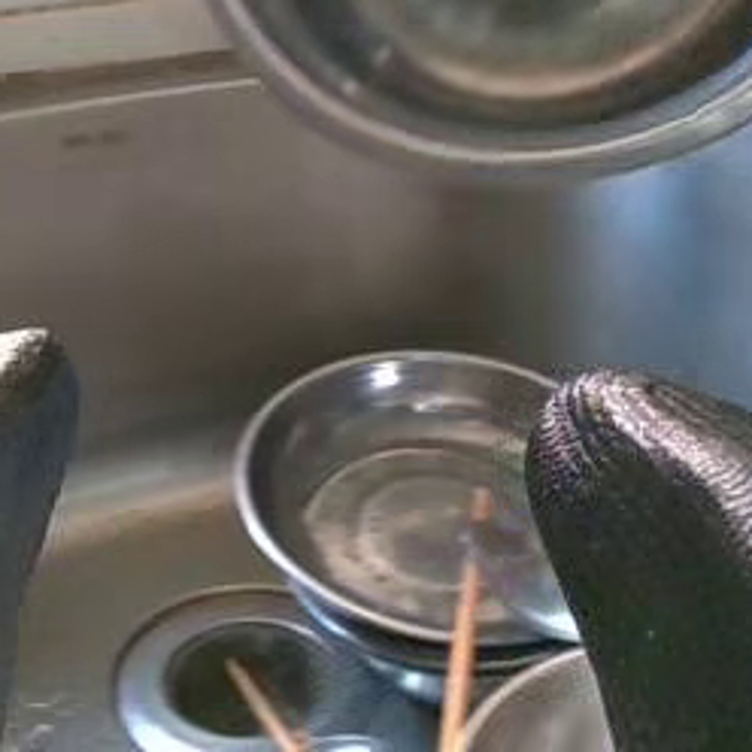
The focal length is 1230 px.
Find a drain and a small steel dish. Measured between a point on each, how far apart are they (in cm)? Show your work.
Drain: pixel (183, 708), depth ≈ 49.4 cm
Small steel dish: pixel (365, 462), depth ≈ 53.3 cm
Difference across the image ≈ 12.1 cm
Depth difference = 53.3 − 49.4 = 3.9 cm
Distance = √(difference across the image² + depth difference²) = √(12.1² + 3.9²) = 12.7 cm
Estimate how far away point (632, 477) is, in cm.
8.9
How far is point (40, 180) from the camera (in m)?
0.566
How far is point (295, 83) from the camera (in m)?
0.243
